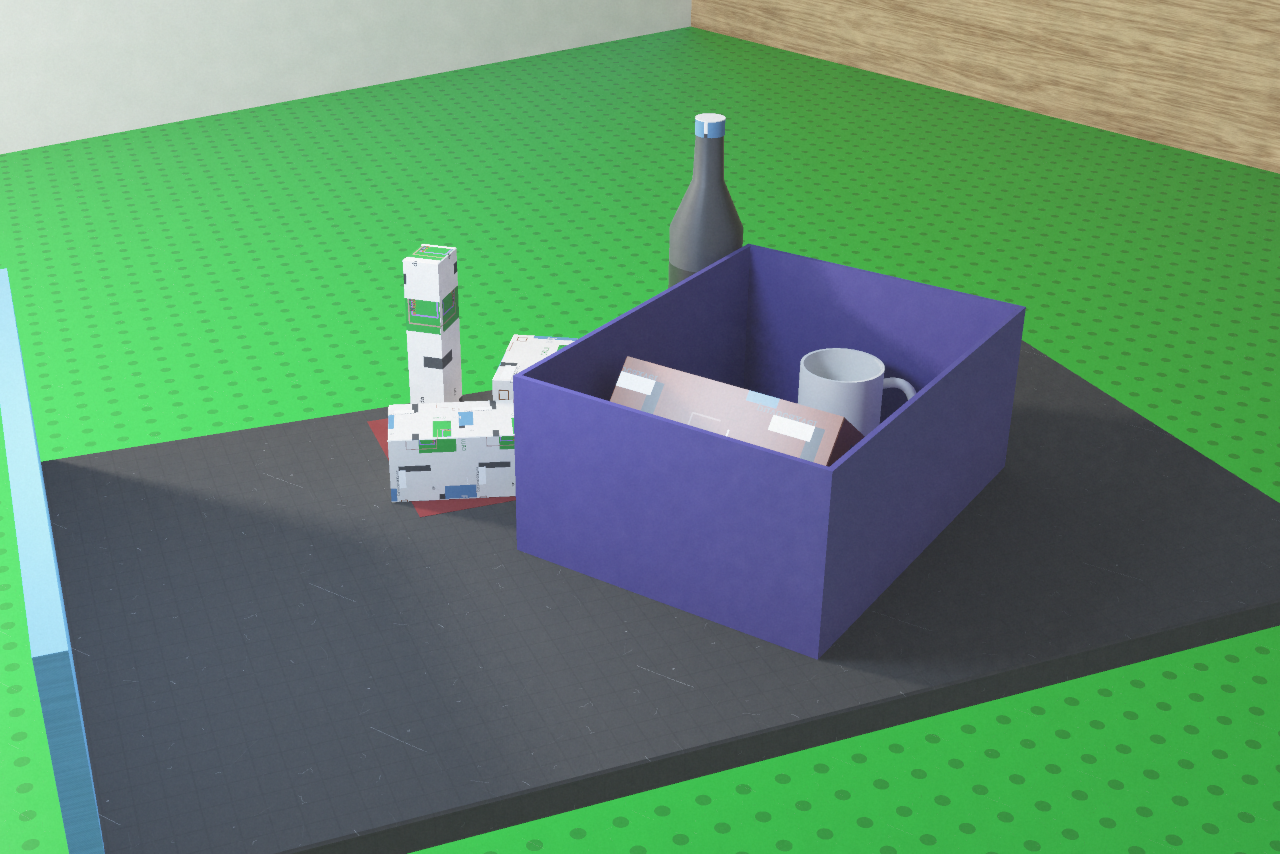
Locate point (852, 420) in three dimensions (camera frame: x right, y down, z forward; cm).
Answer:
(20.4, -0.6, 150.8)

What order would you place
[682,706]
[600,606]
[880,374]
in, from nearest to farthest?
[682,706], [600,606], [880,374]

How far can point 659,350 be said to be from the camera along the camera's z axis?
4.963ft

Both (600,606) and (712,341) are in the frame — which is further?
(712,341)

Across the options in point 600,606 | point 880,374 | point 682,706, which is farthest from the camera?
point 880,374

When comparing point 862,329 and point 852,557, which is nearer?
point 852,557

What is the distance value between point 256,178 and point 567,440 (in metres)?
3.396

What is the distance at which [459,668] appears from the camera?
123.6 centimetres

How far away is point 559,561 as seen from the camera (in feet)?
4.508

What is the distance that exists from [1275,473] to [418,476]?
204.5cm

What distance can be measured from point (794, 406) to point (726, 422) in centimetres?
6.2

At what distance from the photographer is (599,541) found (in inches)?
52.69

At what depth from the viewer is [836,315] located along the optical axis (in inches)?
62.63

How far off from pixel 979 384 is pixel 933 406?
109mm

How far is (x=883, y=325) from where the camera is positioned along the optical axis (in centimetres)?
156.5

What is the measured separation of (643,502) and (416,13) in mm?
4478

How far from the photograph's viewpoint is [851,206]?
4.325m

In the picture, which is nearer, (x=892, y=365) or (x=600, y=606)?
(x=600, y=606)

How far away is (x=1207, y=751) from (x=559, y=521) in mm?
1266

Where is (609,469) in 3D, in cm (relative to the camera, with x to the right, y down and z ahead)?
(-2.5, 3.5, 130.1)

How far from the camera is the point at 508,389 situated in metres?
1.573

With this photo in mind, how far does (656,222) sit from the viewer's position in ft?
13.719

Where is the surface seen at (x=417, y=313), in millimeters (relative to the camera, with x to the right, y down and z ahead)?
(-212, -108, 1500)
